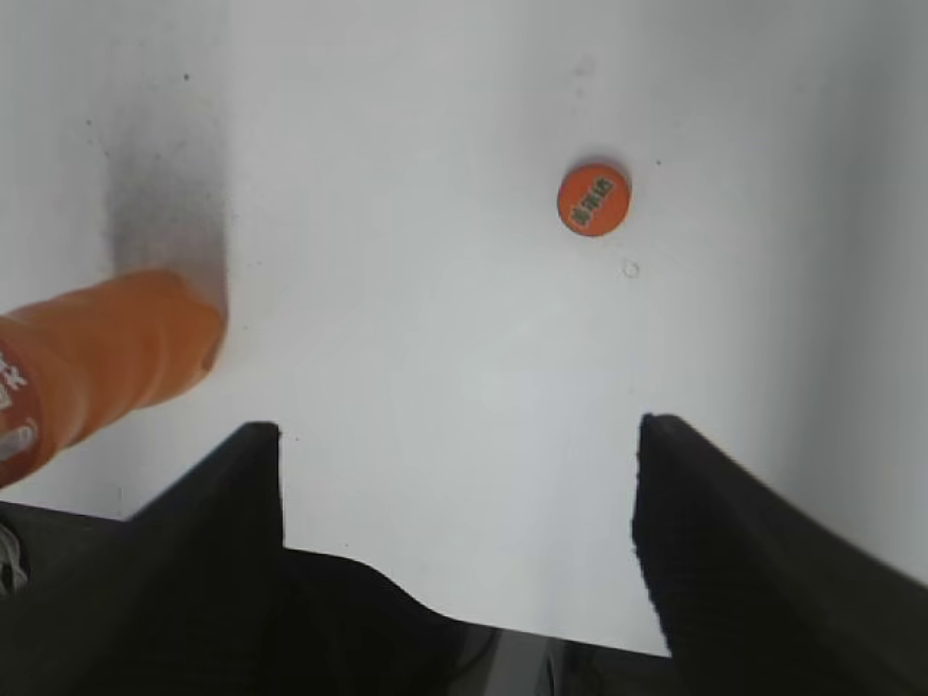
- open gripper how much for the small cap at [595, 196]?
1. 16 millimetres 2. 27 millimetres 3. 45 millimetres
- 2. 27 millimetres
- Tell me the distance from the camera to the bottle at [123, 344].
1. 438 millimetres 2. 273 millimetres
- 2. 273 millimetres
